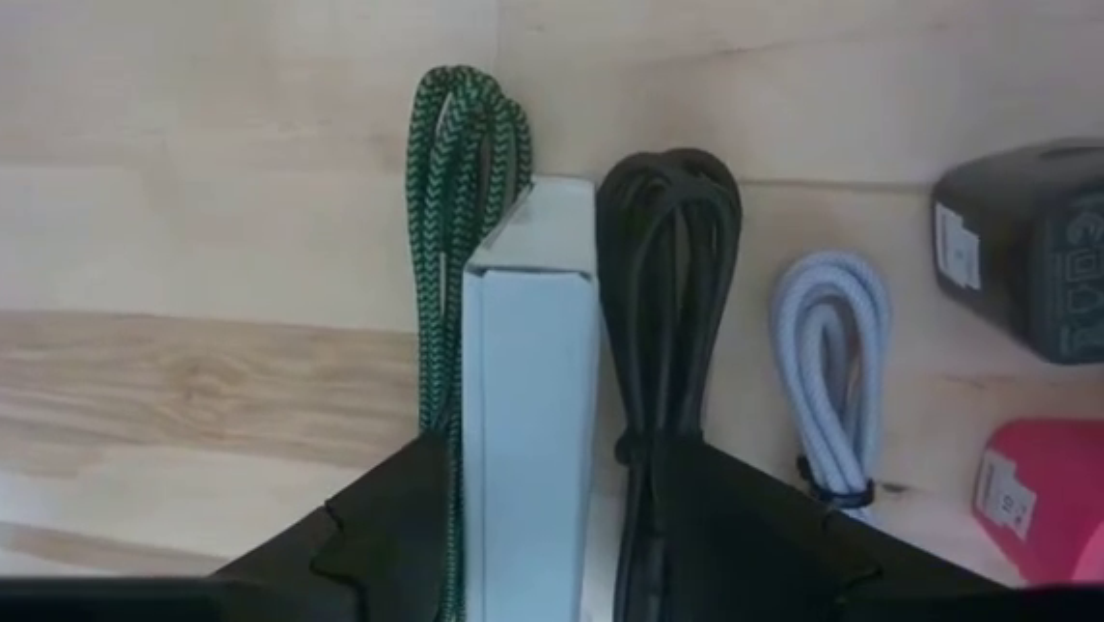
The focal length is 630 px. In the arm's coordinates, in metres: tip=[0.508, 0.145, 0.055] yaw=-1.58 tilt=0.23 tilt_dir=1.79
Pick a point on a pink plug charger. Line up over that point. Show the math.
Pink plug charger: pixel (1045, 468)
Spot straight below the gripper: (558, 450)
Offset right in the picture ≈ 0.103 m
Offset up in the picture ≈ -0.019 m
Picture right, in the arm's axes = (cos(yaw), sin(yaw)) = (cos(-1.58), sin(-1.58)) = (-0.009, -1.000)
Picture up, in the arm's axes = (-sin(yaw), cos(yaw)) = (1.000, -0.009)
Move = offset right × picture right + offset up × picture up = 0.103 × (-0.009, -1.000) + (-0.019) × (1.000, -0.009) = (-0.020, -0.103) m
New position = tip + move = (0.508, 0.145) + (-0.020, -0.103) = (0.488, 0.042) m
Distance to move = √((-0.020)² + (-0.103)²) = 0.105 m
Lined up already (within 0.02 m)? 0.105 ≥ 0.02, so no
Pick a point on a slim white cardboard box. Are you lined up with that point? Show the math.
Slim white cardboard box: pixel (508, 342)
Spot straight below the gripper: (558, 450)
Offset right in the picture ≈ -0.004 m
Offset up in the picture ≈ 0.028 m
Picture right, in the arm's axes = (cos(yaw), sin(yaw)) = (cos(-1.58), sin(-1.58)) = (-0.009, -1.000)
Picture up, in the arm's axes = (-sin(yaw), cos(yaw)) = (1.000, -0.009)
Move = offset right × picture right + offset up × picture up = -0.004 × (-0.009, -1.000) + 0.028 × (1.000, -0.009) = (0.028, 0.004) m
New position = tip + move = (0.508, 0.145) + (0.028, 0.004) = (0.536, 0.149) m
Distance to move = √(0.028² + 0.004²) = 0.028 m
Lined up (within 0.02 m)? 0.028 ≥ 0.02, so no
